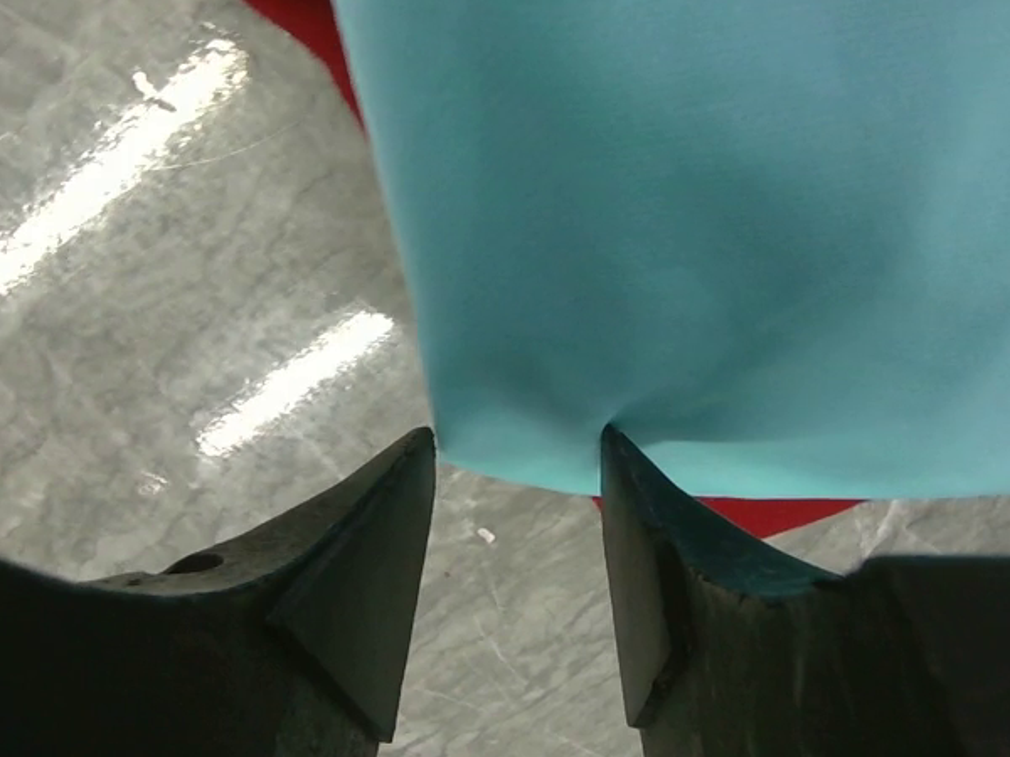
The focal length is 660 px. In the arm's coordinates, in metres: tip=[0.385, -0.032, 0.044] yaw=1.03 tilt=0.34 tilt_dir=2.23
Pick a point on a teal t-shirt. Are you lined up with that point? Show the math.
Teal t-shirt: pixel (711, 182)
Going straight down, the gripper lands at: (513, 433)
Offset right in the image ≈ 0.039 m
Offset up in the image ≈ 0.058 m
Image right, in the arm's axes = (cos(yaw), sin(yaw)) = (cos(1.03), sin(1.03)) = (0.515, 0.857)
Image up, in the arm's axes = (-sin(yaw), cos(yaw)) = (-0.857, 0.515)
Move = offset right × image right + offset up × image up = 0.039 × (0.515, 0.857) + 0.058 × (-0.857, 0.515) = (-0.030, 0.063) m
Target = tip + move = (0.385, -0.032) + (-0.030, 0.063) = (0.355, 0.031) m
Length of the move = √((-0.030)² + 0.063²) = 0.070 m
Lined up (within 0.02 m)? 0.070 ≥ 0.02, so no
